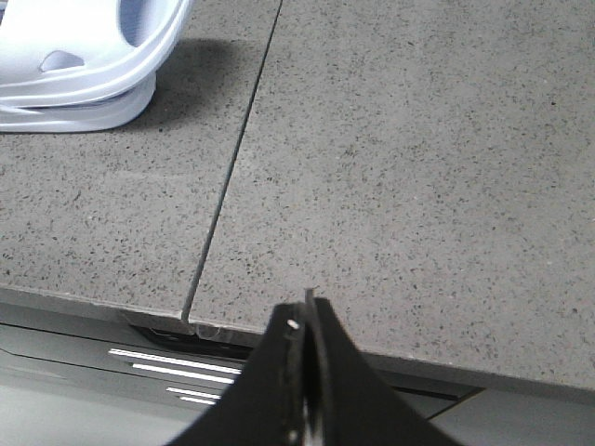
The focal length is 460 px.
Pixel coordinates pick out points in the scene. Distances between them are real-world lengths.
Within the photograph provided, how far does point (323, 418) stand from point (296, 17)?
16.49 inches

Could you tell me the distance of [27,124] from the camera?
0.351 metres

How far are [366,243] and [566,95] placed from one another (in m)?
0.214

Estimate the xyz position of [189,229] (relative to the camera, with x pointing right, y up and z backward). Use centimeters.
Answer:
(-7.2, -1.2, -31.3)

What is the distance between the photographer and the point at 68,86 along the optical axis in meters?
0.315

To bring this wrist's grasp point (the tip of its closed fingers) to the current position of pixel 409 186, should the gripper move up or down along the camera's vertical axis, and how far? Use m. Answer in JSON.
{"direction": "up", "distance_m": 0.050}

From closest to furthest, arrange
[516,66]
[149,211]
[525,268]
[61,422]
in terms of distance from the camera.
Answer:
[525,268], [149,211], [516,66], [61,422]

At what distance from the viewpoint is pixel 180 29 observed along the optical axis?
0.312m

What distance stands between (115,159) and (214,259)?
11.8 centimetres

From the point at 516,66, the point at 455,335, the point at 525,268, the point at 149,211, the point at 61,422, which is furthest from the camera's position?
the point at 61,422

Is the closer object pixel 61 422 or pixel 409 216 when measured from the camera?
pixel 409 216

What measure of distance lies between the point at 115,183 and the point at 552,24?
0.398m

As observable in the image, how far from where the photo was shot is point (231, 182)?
33.2cm

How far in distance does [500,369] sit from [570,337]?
0.047 metres

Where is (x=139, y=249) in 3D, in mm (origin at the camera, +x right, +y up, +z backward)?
(-103, -25, -306)

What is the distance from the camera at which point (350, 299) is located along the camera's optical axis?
0.933ft

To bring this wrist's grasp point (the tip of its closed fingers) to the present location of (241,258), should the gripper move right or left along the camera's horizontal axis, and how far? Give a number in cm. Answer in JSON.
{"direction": "left", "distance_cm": 3.8}

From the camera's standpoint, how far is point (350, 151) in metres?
0.344

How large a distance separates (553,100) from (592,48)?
0.260 feet

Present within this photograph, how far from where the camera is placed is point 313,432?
0.329 ft

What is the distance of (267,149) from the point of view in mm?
347

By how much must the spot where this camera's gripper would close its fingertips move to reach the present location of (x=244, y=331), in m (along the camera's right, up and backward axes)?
(-0.033, -0.040, -0.162)

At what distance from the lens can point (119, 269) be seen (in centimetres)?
29.9

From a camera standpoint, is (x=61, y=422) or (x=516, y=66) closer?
(x=516, y=66)

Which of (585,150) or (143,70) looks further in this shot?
(585,150)

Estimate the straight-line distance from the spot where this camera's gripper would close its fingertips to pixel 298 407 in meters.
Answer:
0.030

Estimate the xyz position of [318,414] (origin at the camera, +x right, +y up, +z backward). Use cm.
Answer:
(0.4, -3.7, -8.4)
